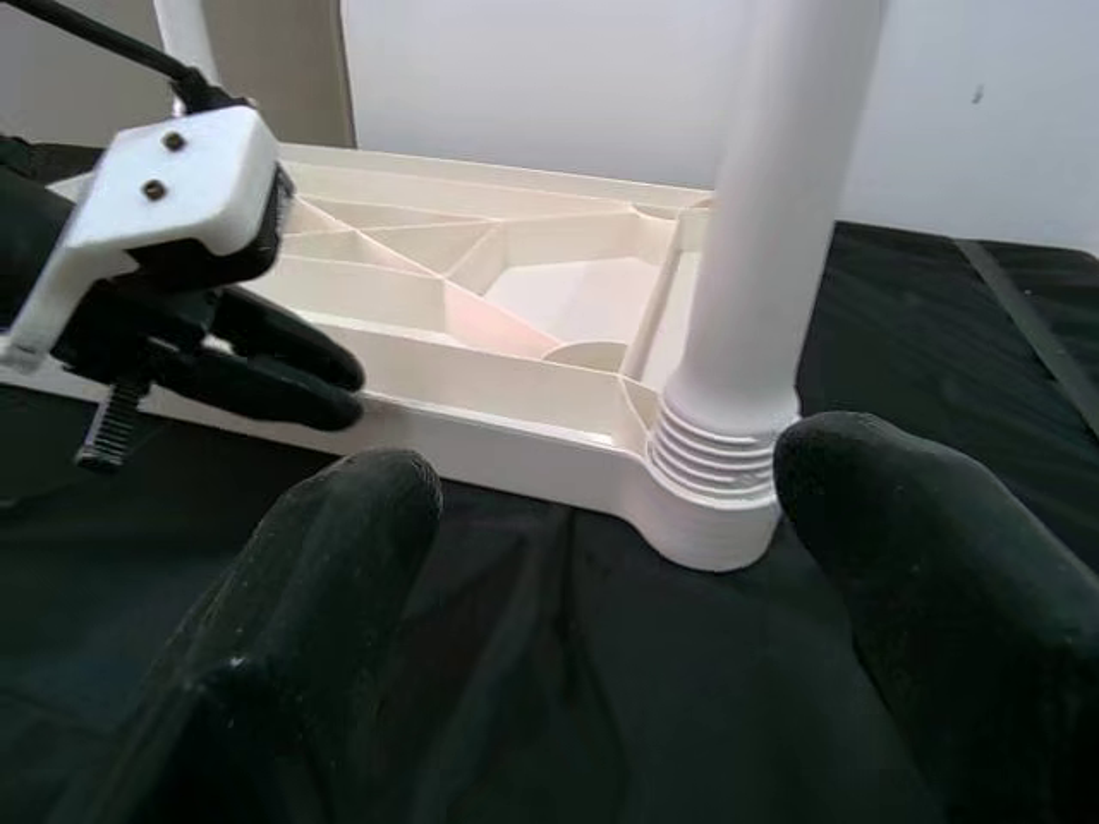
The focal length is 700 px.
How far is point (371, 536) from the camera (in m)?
0.08
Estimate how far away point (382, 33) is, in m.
0.54
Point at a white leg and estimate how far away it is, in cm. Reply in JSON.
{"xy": [799, 84], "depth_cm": 15.9}
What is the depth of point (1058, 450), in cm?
30.0
